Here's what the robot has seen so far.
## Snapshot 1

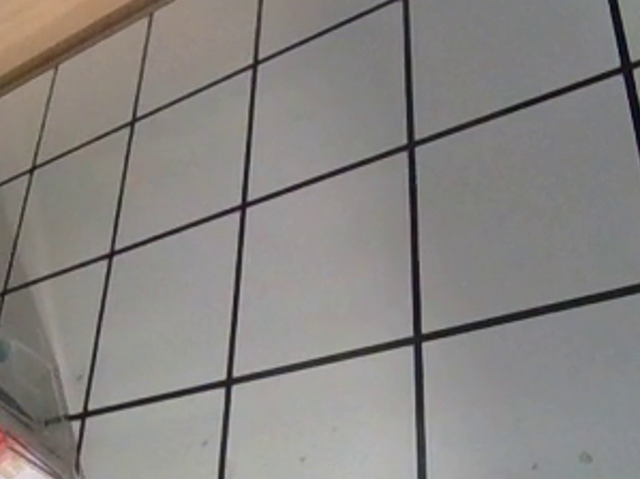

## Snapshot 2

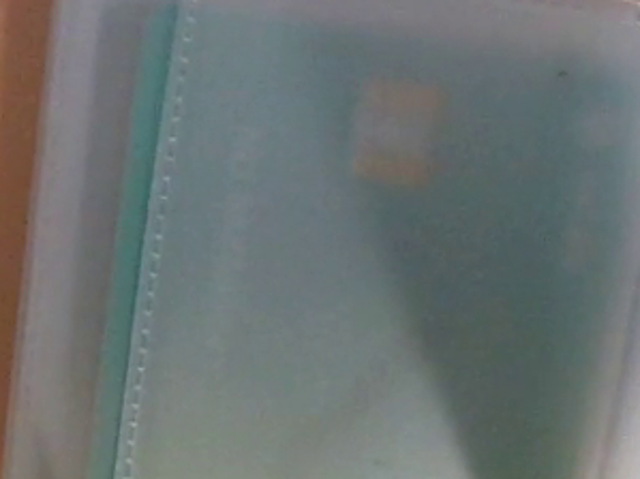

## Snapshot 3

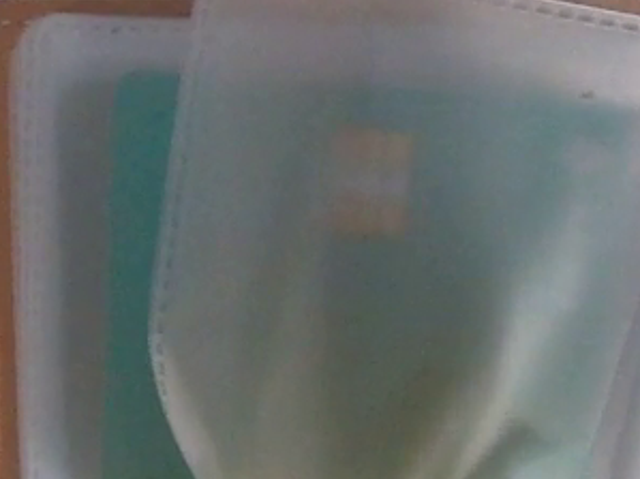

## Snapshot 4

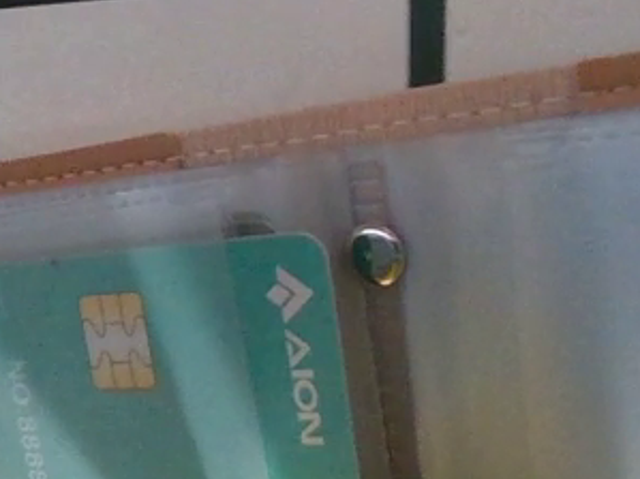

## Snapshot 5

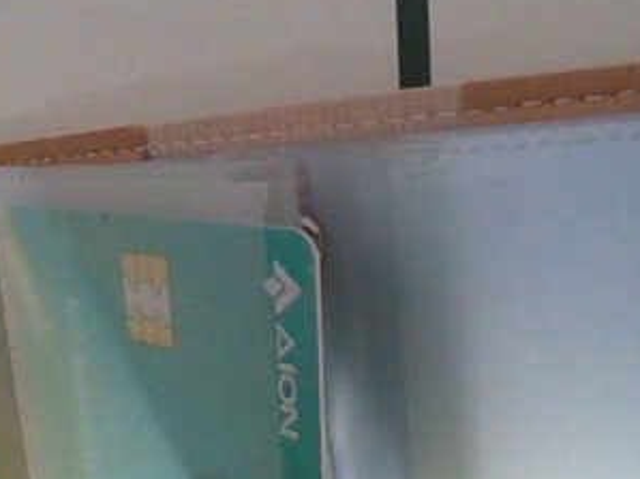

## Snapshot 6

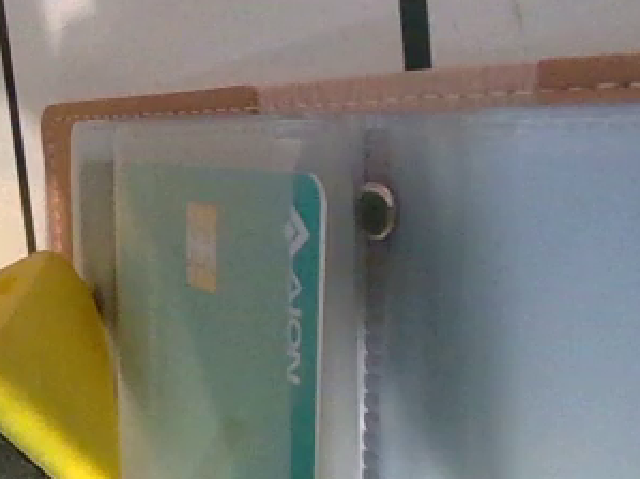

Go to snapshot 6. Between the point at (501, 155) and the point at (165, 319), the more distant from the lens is the point at (165, 319).
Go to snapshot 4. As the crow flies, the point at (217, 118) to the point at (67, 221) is 0.021 meters.
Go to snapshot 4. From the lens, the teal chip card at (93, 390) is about 0.092 meters away.
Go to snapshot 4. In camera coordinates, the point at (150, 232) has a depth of 0.087 meters.
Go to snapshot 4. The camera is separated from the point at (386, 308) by 0.088 meters.
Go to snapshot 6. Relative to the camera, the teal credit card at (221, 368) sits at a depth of 0.103 meters.
